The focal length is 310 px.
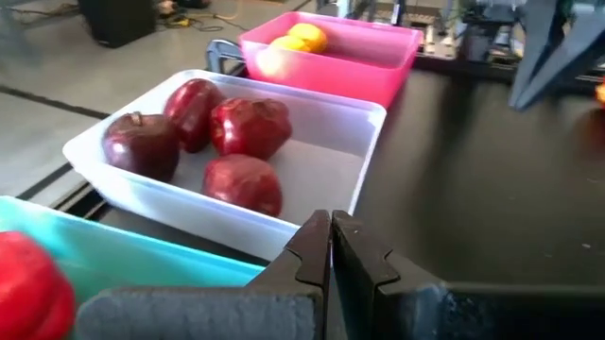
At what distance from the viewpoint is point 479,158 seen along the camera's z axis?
1.202ft

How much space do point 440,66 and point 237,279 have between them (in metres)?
0.53

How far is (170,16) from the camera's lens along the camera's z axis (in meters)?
3.63

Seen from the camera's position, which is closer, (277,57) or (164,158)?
(164,158)

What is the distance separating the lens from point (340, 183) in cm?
33.0

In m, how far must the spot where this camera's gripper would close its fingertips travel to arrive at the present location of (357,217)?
0.19

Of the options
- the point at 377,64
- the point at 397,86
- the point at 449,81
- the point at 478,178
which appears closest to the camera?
the point at 478,178

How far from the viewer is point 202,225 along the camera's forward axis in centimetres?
25.7

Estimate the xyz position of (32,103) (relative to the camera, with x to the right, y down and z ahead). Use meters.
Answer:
(-1.904, -0.486, 2.121)

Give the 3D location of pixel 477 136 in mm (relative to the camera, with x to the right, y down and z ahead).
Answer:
(228, -48, 400)

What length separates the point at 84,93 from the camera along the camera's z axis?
2.25m

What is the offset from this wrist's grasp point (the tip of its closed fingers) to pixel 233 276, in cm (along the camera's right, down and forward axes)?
(-5.3, 4.4, 7.7)

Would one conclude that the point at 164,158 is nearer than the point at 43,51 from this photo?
Yes

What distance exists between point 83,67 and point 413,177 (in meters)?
3.15

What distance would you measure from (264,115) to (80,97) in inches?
98.82

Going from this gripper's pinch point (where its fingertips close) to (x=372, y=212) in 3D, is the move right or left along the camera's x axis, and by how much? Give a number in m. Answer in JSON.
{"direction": "right", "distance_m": 0.057}

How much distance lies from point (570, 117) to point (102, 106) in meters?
2.50

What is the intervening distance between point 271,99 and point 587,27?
10.51 inches

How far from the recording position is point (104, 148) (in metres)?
0.28

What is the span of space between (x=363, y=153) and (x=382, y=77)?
0.442ft

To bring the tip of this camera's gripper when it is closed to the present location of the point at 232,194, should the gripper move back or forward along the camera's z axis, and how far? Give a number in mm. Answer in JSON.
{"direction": "forward", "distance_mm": 135}

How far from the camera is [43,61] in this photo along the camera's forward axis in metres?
2.66

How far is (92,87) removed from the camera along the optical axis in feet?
7.64

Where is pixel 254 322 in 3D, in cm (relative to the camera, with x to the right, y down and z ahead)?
(-0.6, 1.7, 3.5)

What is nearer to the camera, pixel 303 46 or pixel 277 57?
pixel 277 57

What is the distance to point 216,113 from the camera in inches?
12.38

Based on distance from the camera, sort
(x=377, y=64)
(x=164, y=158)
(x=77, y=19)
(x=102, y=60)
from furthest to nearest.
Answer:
(x=77, y=19) → (x=102, y=60) → (x=377, y=64) → (x=164, y=158)
